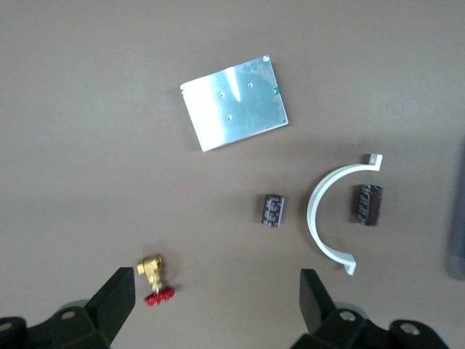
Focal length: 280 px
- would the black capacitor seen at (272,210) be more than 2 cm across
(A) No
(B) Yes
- (B) Yes
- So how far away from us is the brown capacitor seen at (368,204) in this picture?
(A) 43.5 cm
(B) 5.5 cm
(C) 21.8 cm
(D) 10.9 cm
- (A) 43.5 cm
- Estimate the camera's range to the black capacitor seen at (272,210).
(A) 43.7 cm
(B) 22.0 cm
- (A) 43.7 cm
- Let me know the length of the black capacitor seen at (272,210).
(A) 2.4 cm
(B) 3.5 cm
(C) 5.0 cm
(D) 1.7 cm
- (C) 5.0 cm
